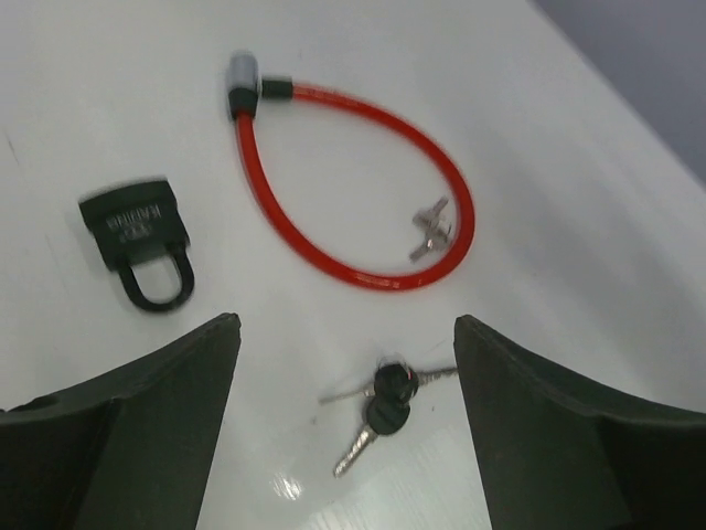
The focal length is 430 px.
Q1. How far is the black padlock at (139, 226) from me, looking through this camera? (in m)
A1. 0.275 m.

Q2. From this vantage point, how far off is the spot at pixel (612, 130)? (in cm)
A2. 47.7 cm.

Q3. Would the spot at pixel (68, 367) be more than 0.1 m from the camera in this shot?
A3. Yes.

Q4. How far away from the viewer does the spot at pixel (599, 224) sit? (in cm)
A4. 40.8 cm.

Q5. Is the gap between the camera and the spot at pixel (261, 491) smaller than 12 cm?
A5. No.

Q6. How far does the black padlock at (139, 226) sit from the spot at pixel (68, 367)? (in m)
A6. 0.094 m.

